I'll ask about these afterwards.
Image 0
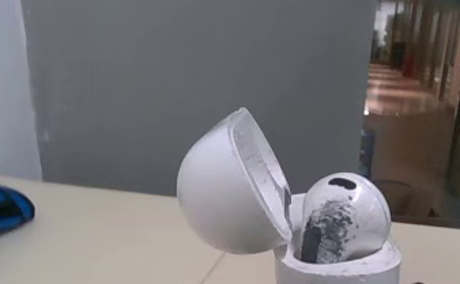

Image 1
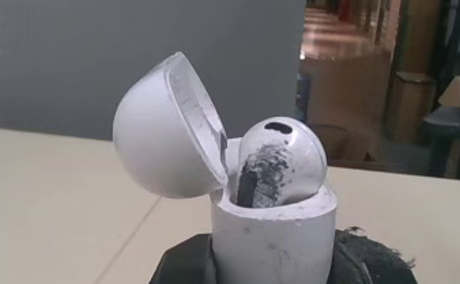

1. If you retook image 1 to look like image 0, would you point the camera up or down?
up
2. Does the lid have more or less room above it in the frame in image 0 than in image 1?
more
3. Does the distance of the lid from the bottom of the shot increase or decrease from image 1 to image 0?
decrease
